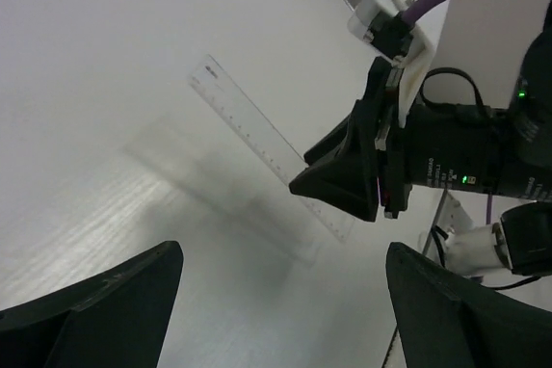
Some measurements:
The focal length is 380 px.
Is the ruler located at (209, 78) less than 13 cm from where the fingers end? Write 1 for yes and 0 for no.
0
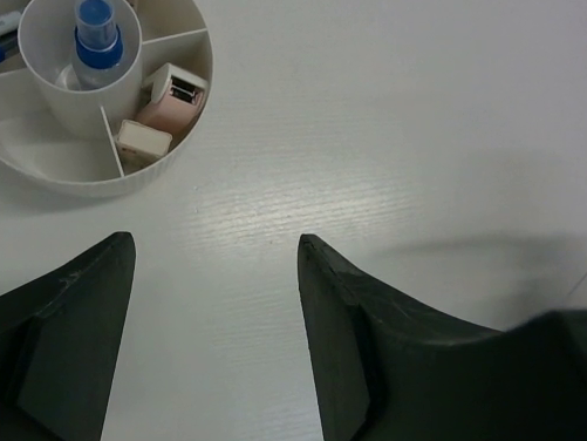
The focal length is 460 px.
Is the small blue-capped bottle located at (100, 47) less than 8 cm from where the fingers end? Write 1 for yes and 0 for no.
0
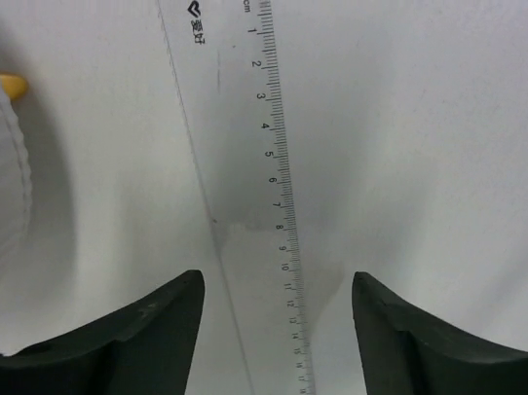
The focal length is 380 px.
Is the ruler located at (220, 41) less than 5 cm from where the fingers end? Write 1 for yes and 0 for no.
0
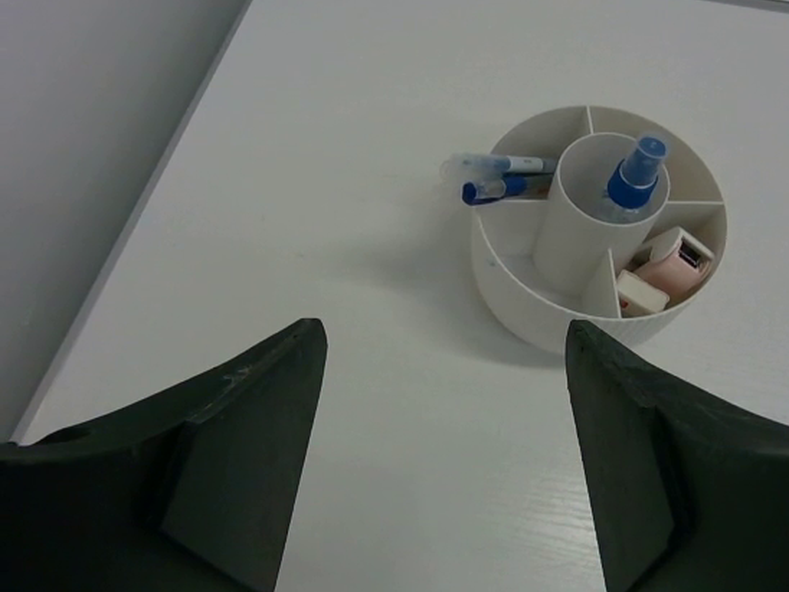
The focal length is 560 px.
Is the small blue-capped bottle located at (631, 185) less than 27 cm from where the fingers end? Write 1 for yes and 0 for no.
1
